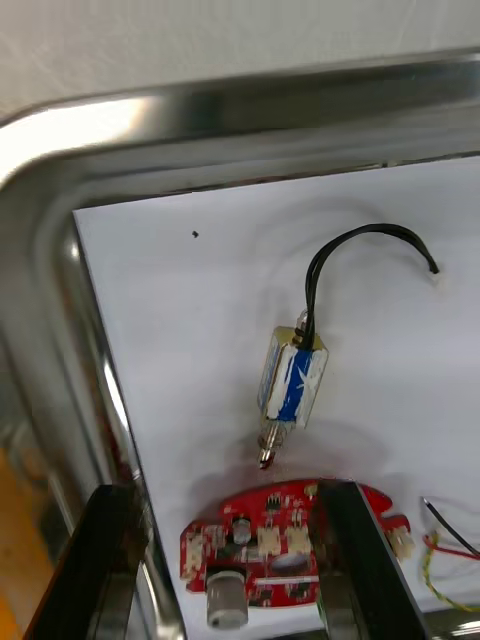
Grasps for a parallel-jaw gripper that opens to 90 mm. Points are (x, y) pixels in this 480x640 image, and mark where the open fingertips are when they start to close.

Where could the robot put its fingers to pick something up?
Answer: [[180, 587], [260, 604]]

